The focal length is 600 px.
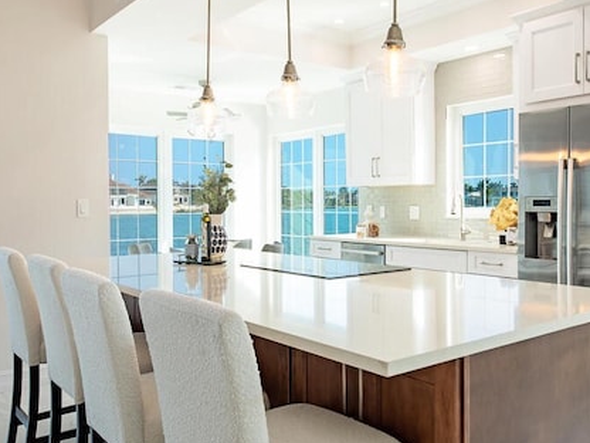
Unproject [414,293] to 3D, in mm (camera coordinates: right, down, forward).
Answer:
(415, 247, 2068)

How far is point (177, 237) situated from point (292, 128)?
1945mm

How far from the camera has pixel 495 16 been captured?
426 cm

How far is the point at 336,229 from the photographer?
6.97m

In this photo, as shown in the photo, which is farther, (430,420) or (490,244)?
(490,244)

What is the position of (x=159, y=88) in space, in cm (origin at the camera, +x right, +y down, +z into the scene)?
(-150, -147, 673)

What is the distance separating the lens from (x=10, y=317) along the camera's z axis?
2.81m

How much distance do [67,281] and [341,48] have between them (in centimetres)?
422

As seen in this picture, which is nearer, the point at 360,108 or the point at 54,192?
the point at 54,192

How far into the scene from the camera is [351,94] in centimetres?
584

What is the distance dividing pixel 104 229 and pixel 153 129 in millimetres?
2985

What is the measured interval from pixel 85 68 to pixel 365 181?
8.68 feet

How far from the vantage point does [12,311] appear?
276cm

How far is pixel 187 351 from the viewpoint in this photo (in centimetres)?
133

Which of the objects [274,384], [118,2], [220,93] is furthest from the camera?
[220,93]

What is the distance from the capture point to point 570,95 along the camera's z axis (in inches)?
138

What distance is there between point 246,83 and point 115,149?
70.8 inches

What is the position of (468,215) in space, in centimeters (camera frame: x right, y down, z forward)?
(151, -6, 516)

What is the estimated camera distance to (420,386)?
1.54 metres

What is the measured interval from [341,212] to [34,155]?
142 inches

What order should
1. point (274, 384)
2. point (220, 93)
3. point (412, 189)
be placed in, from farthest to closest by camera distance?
point (220, 93) > point (412, 189) > point (274, 384)

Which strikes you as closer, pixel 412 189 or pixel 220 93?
pixel 412 189

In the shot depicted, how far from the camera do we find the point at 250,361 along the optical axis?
1248 millimetres
